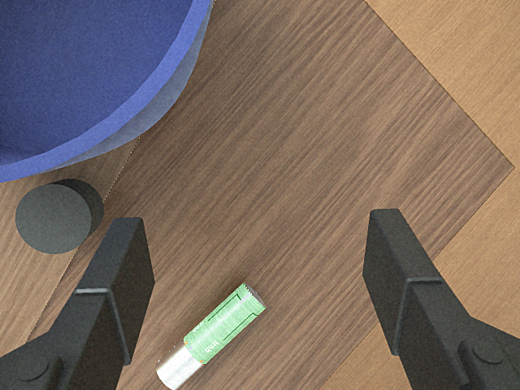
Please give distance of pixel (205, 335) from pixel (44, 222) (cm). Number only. 9.7
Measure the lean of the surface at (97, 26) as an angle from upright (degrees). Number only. 90
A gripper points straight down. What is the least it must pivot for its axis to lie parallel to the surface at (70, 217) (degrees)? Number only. 90
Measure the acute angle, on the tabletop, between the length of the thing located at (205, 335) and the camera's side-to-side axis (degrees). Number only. 42
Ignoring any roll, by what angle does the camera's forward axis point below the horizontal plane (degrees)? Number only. 78
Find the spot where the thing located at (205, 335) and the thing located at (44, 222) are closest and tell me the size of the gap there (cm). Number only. 7.4
